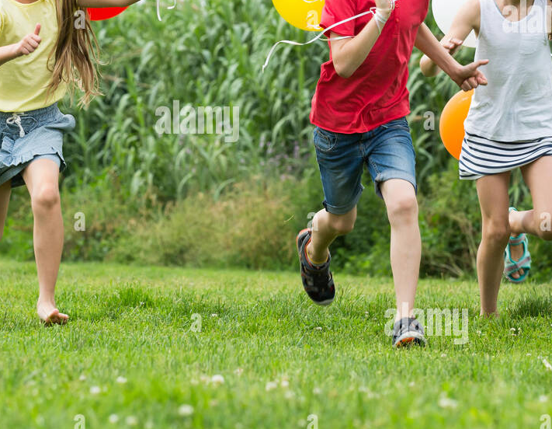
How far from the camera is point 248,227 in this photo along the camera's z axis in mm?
8569

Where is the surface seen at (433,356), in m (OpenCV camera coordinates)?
(0.62, 0.56, 3.91)

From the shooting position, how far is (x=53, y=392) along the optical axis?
2950mm

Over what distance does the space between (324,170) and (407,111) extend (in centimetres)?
50

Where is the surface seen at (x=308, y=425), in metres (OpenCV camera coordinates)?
(0.09, 0.58, 2.70)

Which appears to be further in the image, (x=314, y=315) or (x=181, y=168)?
(x=181, y=168)

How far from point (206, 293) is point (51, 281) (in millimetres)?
1519

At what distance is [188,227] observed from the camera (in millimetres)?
8767

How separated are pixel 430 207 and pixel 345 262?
0.88 m

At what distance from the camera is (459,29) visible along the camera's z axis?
4747 mm

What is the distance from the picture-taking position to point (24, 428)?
8.28ft

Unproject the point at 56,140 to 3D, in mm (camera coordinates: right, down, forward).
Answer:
(-1077, -362, 4669)

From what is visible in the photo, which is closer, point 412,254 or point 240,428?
point 240,428

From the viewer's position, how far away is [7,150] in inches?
181

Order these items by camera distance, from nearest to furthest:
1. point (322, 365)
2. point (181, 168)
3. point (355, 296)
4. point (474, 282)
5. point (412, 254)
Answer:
point (322, 365), point (412, 254), point (355, 296), point (474, 282), point (181, 168)

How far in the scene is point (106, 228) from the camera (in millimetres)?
9188

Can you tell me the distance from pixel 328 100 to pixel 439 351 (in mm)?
1308

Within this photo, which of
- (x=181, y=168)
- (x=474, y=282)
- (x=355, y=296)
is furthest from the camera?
(x=181, y=168)

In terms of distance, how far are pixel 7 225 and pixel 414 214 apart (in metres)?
5.64

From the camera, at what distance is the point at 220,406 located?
2.81m

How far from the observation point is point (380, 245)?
828 cm

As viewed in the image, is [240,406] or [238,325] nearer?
[240,406]

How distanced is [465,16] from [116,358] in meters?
2.44
